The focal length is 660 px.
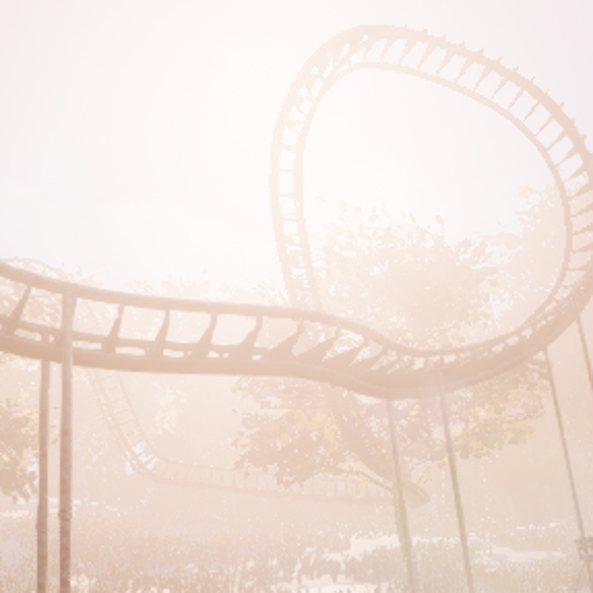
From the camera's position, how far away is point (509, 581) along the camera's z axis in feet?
116

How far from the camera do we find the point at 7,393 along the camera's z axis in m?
62.2

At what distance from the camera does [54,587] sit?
121 feet

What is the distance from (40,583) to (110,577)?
3030 centimetres

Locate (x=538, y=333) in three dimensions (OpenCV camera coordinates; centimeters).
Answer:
(878, 139, 2278)

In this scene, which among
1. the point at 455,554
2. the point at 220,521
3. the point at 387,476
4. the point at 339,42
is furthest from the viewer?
the point at 220,521

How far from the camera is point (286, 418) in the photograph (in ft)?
101

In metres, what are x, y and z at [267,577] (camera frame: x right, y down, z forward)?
(-1.49, 16.10, 36.76)

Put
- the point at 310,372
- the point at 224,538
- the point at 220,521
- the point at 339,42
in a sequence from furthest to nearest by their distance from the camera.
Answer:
the point at 220,521 → the point at 224,538 → the point at 339,42 → the point at 310,372

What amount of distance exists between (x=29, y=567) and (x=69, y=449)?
34037 millimetres

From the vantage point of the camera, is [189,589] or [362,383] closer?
[362,383]

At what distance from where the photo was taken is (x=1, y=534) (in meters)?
53.9

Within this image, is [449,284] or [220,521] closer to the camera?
[449,284]

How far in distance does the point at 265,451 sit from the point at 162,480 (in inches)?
839

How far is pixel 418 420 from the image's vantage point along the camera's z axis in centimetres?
3496

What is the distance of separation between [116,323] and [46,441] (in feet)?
9.22

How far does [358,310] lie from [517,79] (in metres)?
13.3

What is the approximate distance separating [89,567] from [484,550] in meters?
27.3

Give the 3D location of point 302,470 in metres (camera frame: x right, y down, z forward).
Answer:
(0.48, 9.04, 33.52)

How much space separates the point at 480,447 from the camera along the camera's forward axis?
1332 inches

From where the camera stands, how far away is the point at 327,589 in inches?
1412

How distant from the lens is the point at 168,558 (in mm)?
45282

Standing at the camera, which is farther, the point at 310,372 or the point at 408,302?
the point at 408,302
